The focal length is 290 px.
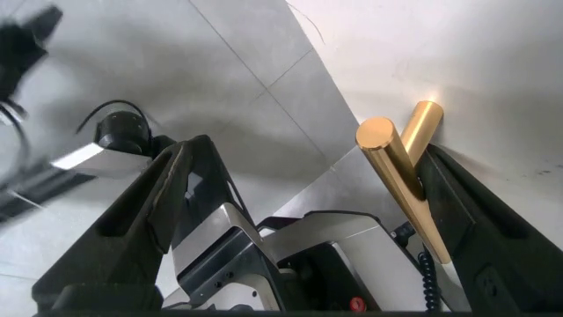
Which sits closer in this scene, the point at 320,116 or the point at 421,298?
the point at 421,298

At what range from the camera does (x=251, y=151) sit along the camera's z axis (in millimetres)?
818

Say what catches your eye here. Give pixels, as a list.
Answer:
- handle (396, 167)

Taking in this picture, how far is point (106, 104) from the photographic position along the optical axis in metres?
0.607

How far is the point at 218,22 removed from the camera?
0.552 metres

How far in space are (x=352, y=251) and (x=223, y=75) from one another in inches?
17.83

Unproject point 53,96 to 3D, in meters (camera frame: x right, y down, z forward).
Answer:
(-0.446, -0.120, 0.561)

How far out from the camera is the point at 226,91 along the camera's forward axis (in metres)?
0.666

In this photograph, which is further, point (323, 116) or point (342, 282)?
point (323, 116)

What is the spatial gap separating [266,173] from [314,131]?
200 mm

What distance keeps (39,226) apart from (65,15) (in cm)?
49.2

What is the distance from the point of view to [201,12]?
53.3 centimetres

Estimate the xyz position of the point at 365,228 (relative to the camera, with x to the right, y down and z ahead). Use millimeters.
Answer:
(164, 138, 569)

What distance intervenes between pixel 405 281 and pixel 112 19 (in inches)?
27.10

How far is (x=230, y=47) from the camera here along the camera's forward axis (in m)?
0.595

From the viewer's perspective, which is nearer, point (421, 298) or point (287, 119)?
point (421, 298)

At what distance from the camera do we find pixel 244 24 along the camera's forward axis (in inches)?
22.33

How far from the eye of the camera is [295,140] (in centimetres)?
82.1
